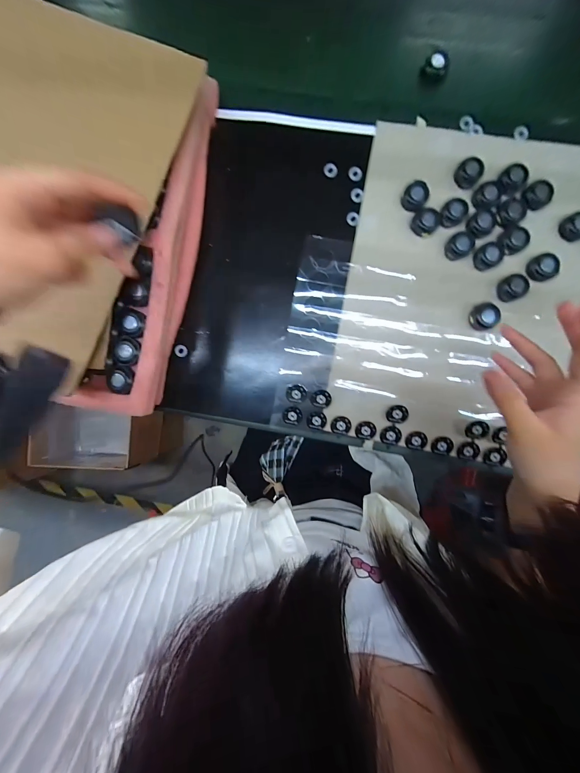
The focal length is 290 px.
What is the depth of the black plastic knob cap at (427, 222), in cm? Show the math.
Opposite edges: (410, 221), (440, 221)
Physical span ≈ 3.4 cm
Span in pixels = 440 - 410 = 30 px
Depth = focal length · physical span / span in pixels = 290 · 3.4 / 30 = 32.9 cm
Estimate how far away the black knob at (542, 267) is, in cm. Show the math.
Opposite edges: (525, 267), (560, 267)
Physical span ≈ 3.8 cm
Span in pixels = 560 - 525 = 35 px
Depth = focal length · physical span / span in pixels = 290 · 3.8 / 35 = 31.5 cm
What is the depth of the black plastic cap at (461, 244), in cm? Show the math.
Opposite edges: (444, 246), (475, 245)
Physical span ≈ 3.4 cm
Span in pixels = √((475 - 444)² + (246 - 245)²) = 31 px
Depth = focal length · physical span / span in pixels = 290 · 3.4 / 31 = 31.8 cm
